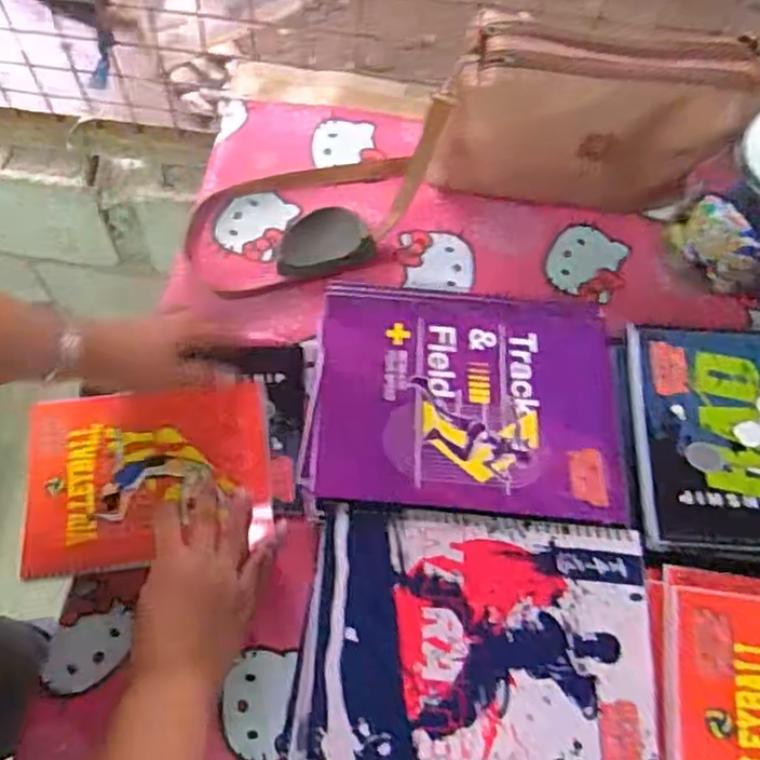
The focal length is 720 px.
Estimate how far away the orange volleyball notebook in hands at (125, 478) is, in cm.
59.4
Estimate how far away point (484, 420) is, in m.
0.485
